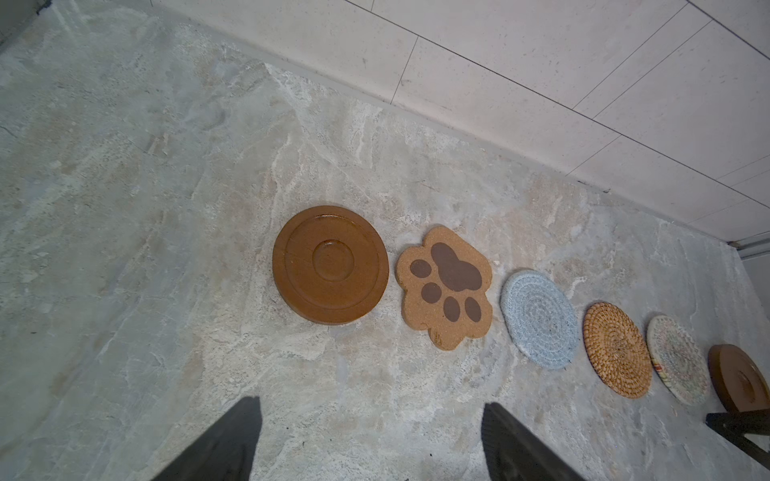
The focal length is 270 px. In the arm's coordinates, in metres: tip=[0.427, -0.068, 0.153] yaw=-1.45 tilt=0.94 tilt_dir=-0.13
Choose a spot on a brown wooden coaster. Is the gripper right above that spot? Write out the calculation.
Brown wooden coaster: at (330, 263)
Spot straight below the gripper: (318, 393)
Offset right in the image ≈ 0.002 m
Offset up in the image ≈ 0.105 m
Image right, in the arm's axes = (cos(yaw), sin(yaw)) = (cos(-1.45), sin(-1.45)) = (0.121, -0.993)
Image up, in the arm's axes = (-sin(yaw), cos(yaw)) = (0.993, 0.121)
Move = offset right * image right + offset up * image up = 0.002 * (0.121, -0.993) + 0.105 * (0.993, 0.121) = (0.105, 0.011) m
Target = tip + move = (0.427, -0.068) + (0.105, 0.011) = (0.532, -0.057) m
Length of the move = sqrt(0.105^2 + 0.011^2) = 0.106 m
Lined up (within 0.02 m)? 0.106 >= 0.02, so no
